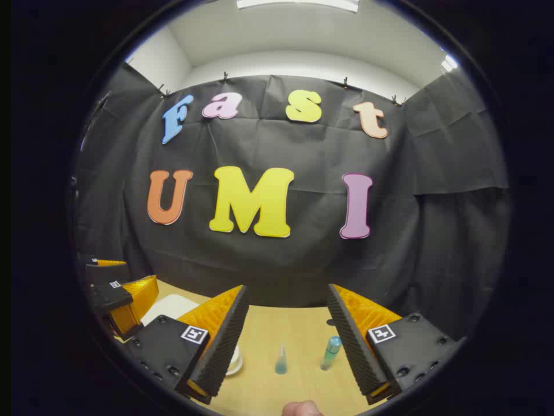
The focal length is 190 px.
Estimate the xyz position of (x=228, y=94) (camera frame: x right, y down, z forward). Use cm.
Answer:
(-27.6, -72.7, 86.1)

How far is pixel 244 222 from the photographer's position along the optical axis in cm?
80.3

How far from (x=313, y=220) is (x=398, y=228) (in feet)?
1.482

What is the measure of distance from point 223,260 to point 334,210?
55.4cm

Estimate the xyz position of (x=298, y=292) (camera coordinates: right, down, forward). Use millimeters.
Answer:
(94, 433, 782)

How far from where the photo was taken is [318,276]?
77.9 cm

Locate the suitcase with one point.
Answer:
[169,306]

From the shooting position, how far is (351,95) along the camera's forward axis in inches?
34.31

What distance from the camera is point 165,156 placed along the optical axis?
79.4 cm

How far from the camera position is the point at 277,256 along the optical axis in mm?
781

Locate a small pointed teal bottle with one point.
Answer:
(281, 361)

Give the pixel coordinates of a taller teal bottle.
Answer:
(331, 351)

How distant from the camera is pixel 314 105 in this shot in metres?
0.844

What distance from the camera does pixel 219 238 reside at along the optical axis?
0.802 m

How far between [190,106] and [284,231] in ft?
3.055

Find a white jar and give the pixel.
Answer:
[234,361]

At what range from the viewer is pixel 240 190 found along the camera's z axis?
0.814 m

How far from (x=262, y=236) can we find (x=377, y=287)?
0.634 meters
